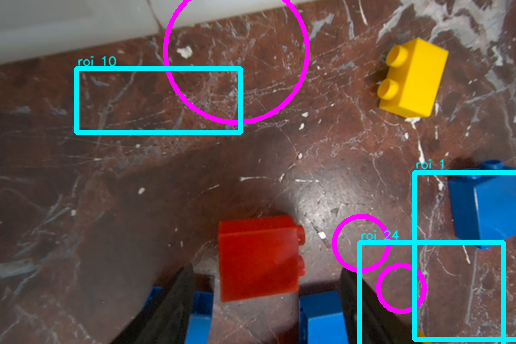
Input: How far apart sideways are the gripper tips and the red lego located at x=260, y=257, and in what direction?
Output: left: 0.002 m
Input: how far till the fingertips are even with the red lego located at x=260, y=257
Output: approx. 0.012 m
